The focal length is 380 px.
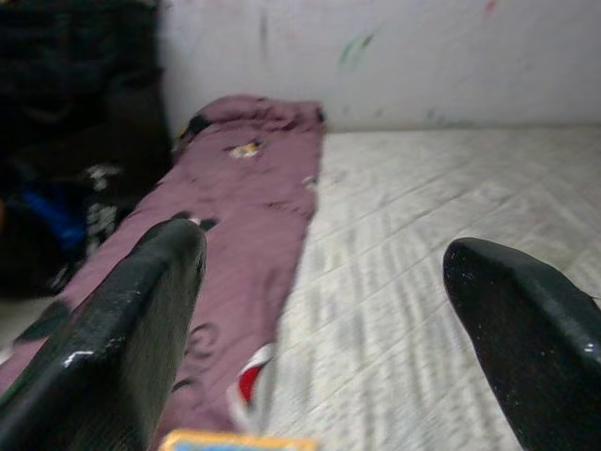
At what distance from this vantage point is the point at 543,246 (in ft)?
2.393

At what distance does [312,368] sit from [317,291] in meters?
0.157

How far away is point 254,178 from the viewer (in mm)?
1014

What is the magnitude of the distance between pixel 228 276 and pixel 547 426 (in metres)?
0.619

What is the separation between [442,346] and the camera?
0.535 m

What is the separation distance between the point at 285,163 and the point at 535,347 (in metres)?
1.054

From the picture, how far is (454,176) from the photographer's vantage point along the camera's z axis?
3.378ft

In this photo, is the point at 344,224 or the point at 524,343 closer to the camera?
the point at 524,343

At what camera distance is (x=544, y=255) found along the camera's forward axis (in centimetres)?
70.5

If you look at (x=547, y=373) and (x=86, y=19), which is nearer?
(x=547, y=373)

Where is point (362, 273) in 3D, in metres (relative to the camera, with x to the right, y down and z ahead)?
(0.110, 0.089, 0.686)

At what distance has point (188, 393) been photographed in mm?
464

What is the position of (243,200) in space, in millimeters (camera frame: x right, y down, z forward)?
(-138, -56, 910)

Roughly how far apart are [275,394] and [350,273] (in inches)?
10.56

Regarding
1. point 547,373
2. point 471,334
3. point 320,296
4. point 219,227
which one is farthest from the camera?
point 219,227

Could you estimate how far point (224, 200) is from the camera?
917mm

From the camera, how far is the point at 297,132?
129.8 cm

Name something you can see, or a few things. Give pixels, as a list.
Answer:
- wall (423, 55)
